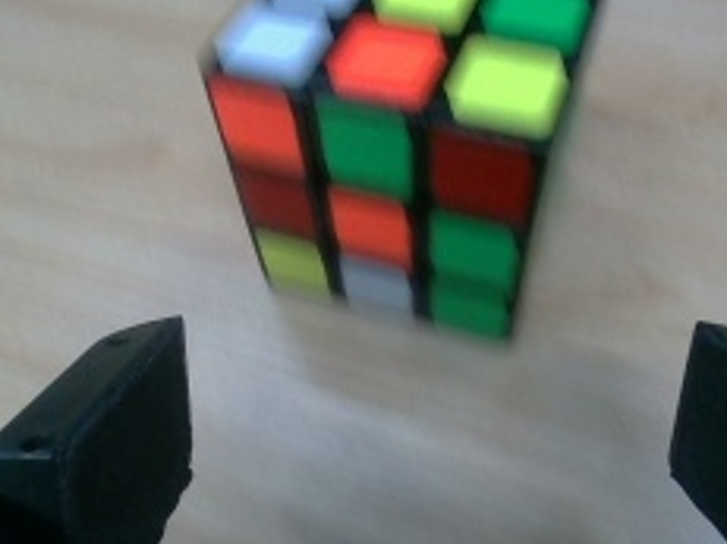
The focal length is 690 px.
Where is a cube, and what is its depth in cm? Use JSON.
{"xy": [391, 158], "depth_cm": 10.7}
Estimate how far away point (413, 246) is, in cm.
12.3
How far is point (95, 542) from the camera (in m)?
0.06
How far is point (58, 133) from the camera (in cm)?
18.4
